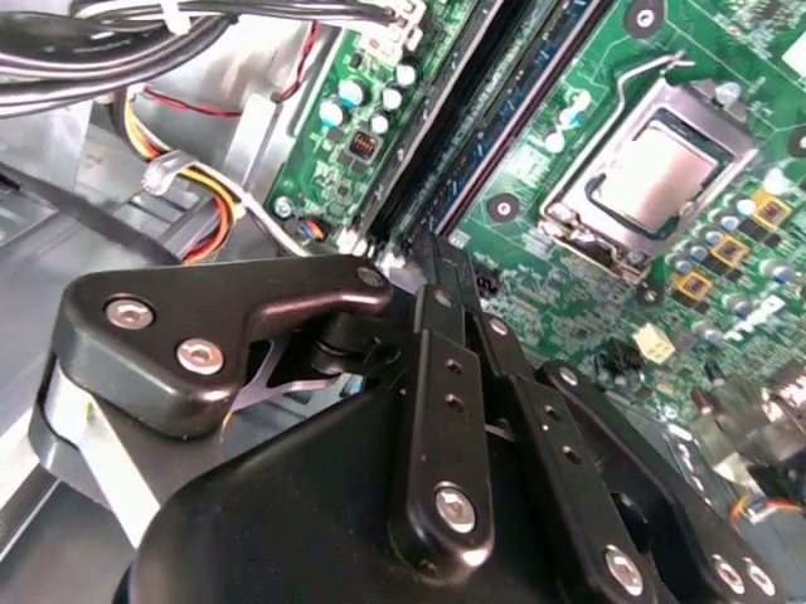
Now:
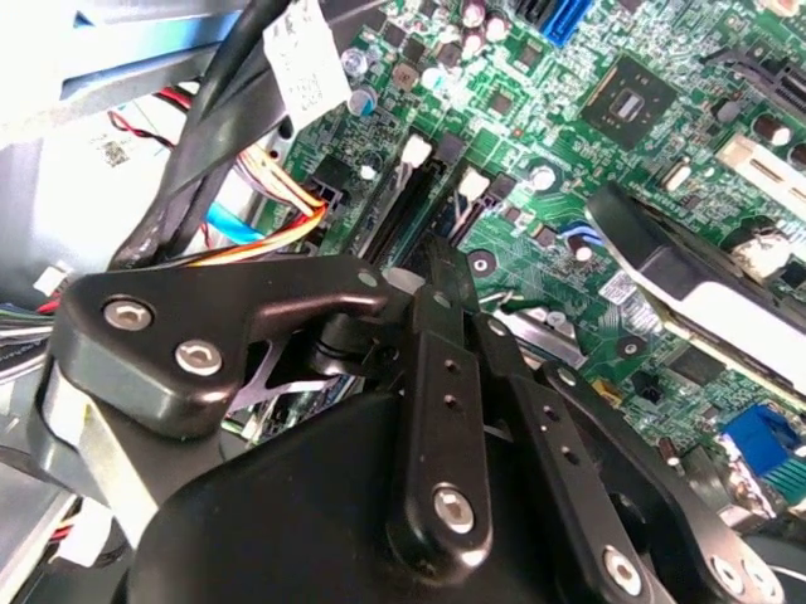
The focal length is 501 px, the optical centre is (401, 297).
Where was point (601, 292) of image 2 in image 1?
[788, 55]
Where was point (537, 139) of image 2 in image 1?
out of view
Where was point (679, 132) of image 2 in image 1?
out of view
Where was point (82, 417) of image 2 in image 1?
on the gripper
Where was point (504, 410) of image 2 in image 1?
on the gripper
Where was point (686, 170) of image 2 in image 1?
out of view
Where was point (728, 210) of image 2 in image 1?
out of view
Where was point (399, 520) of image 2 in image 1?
on the gripper
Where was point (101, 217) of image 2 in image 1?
out of view
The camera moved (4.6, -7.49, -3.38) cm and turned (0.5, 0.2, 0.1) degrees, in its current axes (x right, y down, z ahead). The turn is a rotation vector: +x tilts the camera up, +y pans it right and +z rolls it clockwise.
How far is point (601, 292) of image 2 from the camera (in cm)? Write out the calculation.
In image 1: (788, 55)
Lens distortion: small
Without the rotation = (788, 55) rotated by (-0.5, -0.2, -0.1) degrees = (783, 60)
Disparity in y = 60 - 292 = -232 px
Pixels from centre = 60 - 297 = -237 px
Depth = (focal length × move down - pixels from centre × move ahead) / disparity = (501 × (-7.49) - (-237) × (-3.38)) / (-232) = (-3752.49 - 801.06) / (-232) = -4553.55 / (-232) = 19.6 cm
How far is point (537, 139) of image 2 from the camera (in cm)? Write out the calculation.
In image 1: out of view, so can't triangulate
Depth by eye ≈ 16.4 cm
